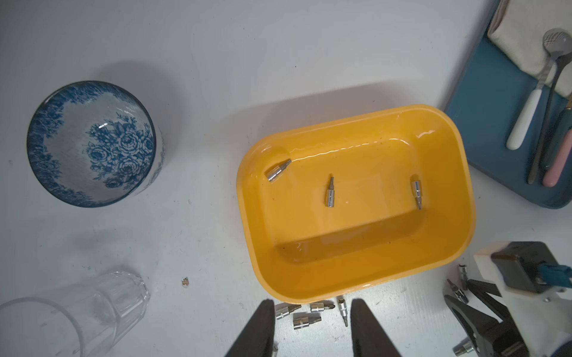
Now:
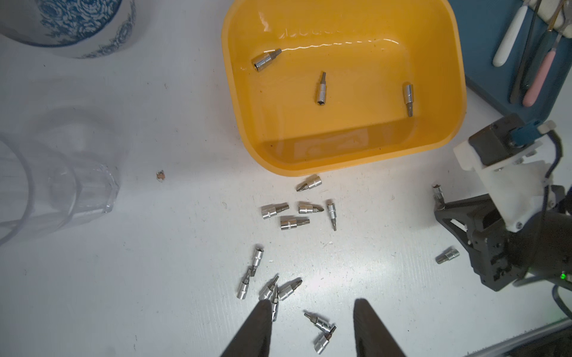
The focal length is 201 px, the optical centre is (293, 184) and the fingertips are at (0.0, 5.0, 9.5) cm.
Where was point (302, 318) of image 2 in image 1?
out of view
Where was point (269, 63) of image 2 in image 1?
[280, 173]
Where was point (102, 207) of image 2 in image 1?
[137, 316]
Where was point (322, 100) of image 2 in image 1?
[330, 204]
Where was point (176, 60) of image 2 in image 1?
[198, 177]
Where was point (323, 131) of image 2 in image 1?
[333, 230]
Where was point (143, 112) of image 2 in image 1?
[171, 226]
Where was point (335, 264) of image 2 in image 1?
out of view
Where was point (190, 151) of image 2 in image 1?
[210, 258]
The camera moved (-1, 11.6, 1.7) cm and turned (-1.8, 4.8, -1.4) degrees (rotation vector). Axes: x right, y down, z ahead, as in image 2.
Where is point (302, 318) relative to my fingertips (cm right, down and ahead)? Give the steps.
In image 1: out of view, so can't triangulate
Depth by eye ≈ 26.3 cm
Right of the camera ≈ 1.0 cm
Down from the camera ≈ 16.5 cm
From the fingertips = (right, down, depth) - fingertips = (1.0, 16.5, 26.3) - (0.0, 5.0, 9.5) = (1.0, 11.5, 16.8) cm
Between the fingers? no
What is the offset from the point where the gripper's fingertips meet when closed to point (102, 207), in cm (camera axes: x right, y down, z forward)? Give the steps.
In image 1: (137, 316)
Lens distortion: small
Without the rotation = (137, 316) rotated by (1.8, -4.8, 1.4) degrees = (108, 312)
Shift in y = 312 - 207 = 105 px
Pixels from centre = 312 - 184 = 128 px
Depth = (focal length · move down - pixels from centre · move ahead) / shift = (201 · 11.6 - 128 · 1.7) / 105 = (2331.6 - 217.6) / 105 = 2114 / 105 = 20.1 cm
Right of the camera ≈ -19.3 cm
Down from the camera ≈ 2.2 cm
From the fingertips = (right, down, depth) - fingertips = (-19.3, 2.2, 20.1) - (0.0, 5.0, 9.5) = (-19.3, -2.8, 10.6) cm
Between the fingers? no
